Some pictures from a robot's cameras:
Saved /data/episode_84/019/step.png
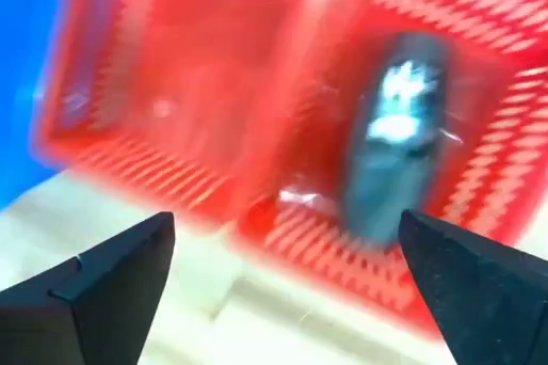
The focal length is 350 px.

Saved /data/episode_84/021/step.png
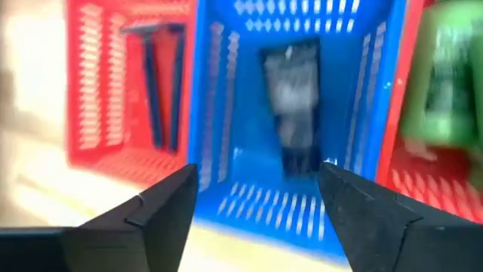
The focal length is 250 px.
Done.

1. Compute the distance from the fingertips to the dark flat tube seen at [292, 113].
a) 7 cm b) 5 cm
a
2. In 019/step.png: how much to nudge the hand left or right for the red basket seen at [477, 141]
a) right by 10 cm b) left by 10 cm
a
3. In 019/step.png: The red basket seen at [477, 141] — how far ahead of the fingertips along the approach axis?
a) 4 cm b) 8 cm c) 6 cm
b
